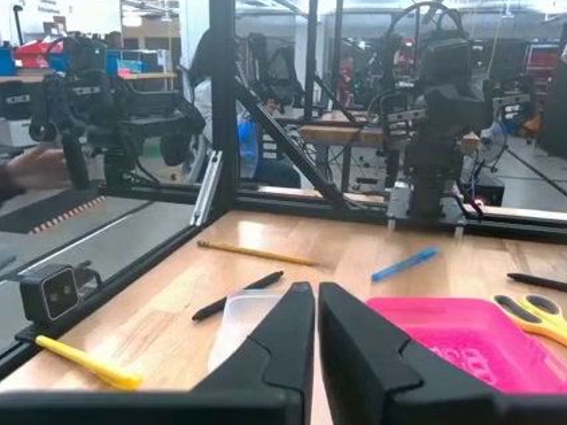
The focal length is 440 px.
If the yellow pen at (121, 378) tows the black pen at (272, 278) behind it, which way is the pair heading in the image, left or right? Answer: left
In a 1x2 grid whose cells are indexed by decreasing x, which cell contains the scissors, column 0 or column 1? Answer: column 0
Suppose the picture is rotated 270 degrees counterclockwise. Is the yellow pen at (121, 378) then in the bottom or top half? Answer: top
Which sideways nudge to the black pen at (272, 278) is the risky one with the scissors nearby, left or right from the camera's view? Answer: right
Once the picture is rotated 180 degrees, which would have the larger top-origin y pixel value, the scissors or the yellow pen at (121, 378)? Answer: the scissors
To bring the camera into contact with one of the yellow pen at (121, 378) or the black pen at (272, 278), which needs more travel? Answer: the black pen
